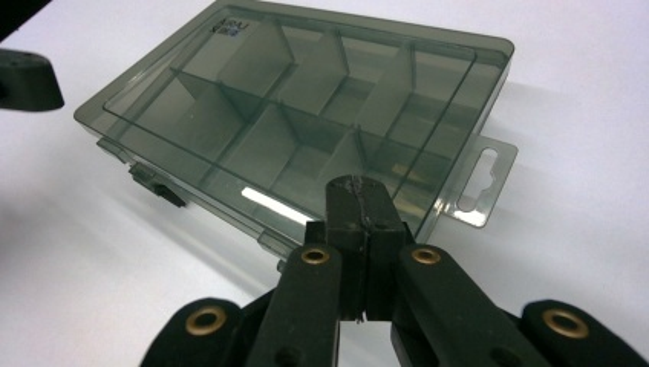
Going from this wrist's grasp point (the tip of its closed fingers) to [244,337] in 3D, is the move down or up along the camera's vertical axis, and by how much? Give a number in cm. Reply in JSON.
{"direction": "down", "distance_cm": 2.0}

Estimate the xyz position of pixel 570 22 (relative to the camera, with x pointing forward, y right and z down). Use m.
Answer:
(0.206, 0.154, -0.100)

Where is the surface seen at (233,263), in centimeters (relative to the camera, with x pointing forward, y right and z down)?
(18.7, -5.1, 4.6)

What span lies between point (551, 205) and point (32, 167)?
37.2cm

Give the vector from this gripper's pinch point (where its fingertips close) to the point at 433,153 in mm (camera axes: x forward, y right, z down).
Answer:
(29, 38, -19)

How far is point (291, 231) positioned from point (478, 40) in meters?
0.128

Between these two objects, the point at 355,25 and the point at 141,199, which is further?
the point at 141,199

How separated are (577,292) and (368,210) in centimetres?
11.6

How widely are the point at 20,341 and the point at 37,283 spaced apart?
0.035 m

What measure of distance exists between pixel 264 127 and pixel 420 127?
9.1 cm

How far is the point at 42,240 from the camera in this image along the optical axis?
233mm

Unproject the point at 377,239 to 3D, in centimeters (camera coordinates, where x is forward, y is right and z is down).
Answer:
(7.6, 1.2, 1.3)

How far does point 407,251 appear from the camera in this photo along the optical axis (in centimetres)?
7.4

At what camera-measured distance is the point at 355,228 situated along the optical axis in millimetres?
78

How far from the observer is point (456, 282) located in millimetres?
64

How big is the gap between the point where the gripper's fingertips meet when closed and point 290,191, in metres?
0.090

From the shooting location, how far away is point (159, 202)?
0.222 metres

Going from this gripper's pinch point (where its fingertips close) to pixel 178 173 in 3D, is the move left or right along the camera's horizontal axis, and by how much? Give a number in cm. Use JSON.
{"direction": "left", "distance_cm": 8.2}

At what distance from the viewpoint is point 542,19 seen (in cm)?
21.3

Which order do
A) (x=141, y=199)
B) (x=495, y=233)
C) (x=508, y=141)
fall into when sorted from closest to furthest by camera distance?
1. (x=495, y=233)
2. (x=508, y=141)
3. (x=141, y=199)

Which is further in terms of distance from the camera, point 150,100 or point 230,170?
point 150,100

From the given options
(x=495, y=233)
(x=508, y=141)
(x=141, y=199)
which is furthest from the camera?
(x=141, y=199)

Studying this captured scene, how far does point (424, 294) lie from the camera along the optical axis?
60 millimetres

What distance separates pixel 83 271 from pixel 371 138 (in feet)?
0.656

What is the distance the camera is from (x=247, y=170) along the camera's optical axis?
0.179 metres

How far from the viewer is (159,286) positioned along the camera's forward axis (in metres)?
0.192

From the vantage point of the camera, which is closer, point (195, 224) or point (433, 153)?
point (433, 153)
